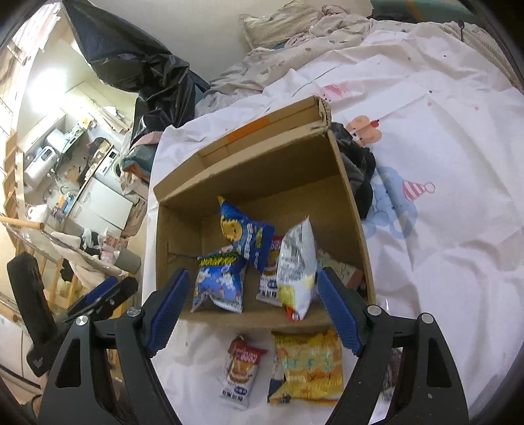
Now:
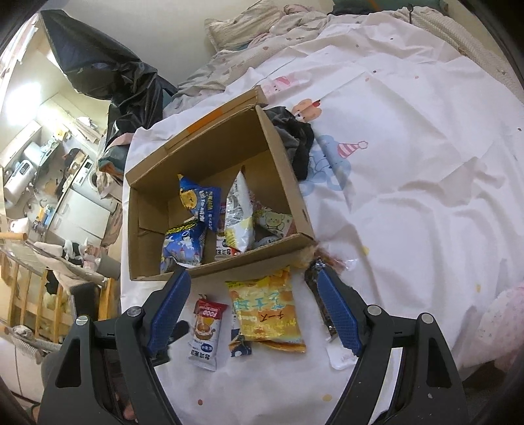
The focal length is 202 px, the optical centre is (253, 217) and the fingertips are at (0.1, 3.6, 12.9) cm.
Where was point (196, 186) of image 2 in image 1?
[242, 215]
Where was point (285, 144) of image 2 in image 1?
[349, 176]
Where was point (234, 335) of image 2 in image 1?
[275, 387]
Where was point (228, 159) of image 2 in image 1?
[280, 184]
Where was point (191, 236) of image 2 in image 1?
[232, 273]
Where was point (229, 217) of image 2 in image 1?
[284, 267]
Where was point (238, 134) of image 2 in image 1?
[297, 159]
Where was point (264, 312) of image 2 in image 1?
[313, 374]
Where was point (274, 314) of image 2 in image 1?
[324, 375]
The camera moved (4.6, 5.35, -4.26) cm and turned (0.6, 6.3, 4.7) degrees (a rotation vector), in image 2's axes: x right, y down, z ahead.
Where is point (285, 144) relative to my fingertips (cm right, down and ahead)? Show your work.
Match in image 1: (349, 176)
Lens distortion: too large to triangulate
Estimated depth ≈ 31.0 cm
Right of the camera ≈ 5.2 cm
Down from the camera ≈ -11.8 cm
From the fingertips = (right, down, depth) − fingertips = (5.2, -11.8, 31.0) − (0.1, 3.6, 12.9) = (5.1, -15.4, 18.1) cm
Between the fingers? no
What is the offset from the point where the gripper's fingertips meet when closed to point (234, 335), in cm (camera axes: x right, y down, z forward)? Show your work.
Match in image 1: (275, 387)
Lens distortion: too large to triangulate
Estimated depth ≈ 22.4 cm
Right of the camera ≈ -2.4 cm
Down from the camera ≈ 15.0 cm
From the fingertips = (right, down, depth) − fingertips = (-2.4, 15.0, 22.4) − (0.1, 3.6, 12.9) = (-2.5, 11.4, 9.5) cm
Between the fingers? no
